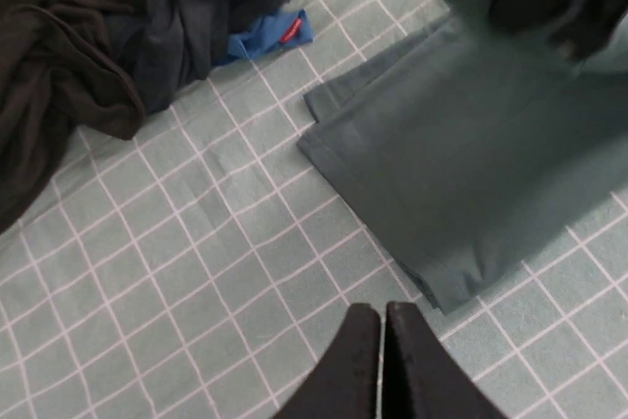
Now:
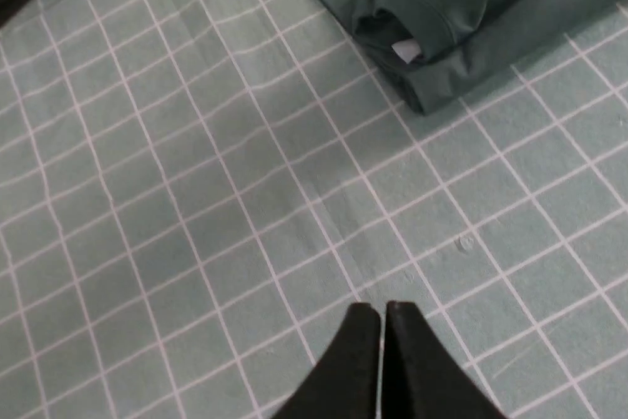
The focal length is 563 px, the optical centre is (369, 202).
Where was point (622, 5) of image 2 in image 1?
[615, 192]
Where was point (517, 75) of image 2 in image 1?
[524, 266]
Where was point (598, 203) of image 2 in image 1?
[609, 402]
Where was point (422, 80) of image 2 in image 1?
[440, 287]
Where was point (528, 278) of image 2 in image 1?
out of view
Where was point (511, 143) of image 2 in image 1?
[526, 339]
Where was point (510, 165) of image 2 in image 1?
[528, 363]
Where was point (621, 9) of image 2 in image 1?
[614, 196]
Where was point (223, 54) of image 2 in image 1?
[244, 246]
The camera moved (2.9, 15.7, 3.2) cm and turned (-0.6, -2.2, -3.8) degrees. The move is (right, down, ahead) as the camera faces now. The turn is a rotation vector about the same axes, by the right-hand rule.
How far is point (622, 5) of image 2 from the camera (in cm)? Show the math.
Same point in image 1: (615, 192)
Lens distortion: small
Without the rotation = (615, 192) rotated by (0.6, 2.2, 3.8) degrees = (642, 203)
Disparity in y = 203 - 5 = 198 px
Pixels from centre = 203 - 202 = 1 px
Depth = (focal length * move down - pixels from centre * move ahead) / disparity = (563 * 15.7 - 1 * 3.2) / 198 = (8839.1 - 3.2) / 198 = 8835.9 / 198 = 44.6 cm
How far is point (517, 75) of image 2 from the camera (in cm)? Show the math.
Same point in image 1: (524, 266)
Lens distortion: small
Without the rotation = (524, 266) rotated by (0.6, 2.2, 3.8) degrees = (543, 272)
Disparity in y = 272 - 75 = 197 px
Pixels from centre = 272 - 202 = 70 px
Depth = (focal length * move down - pixels from centre * move ahead) / disparity = (563 * 15.7 - 70 * 3.2) / 197 = (8839.1 - 224) / 197 = 8615.1 / 197 = 43.7 cm
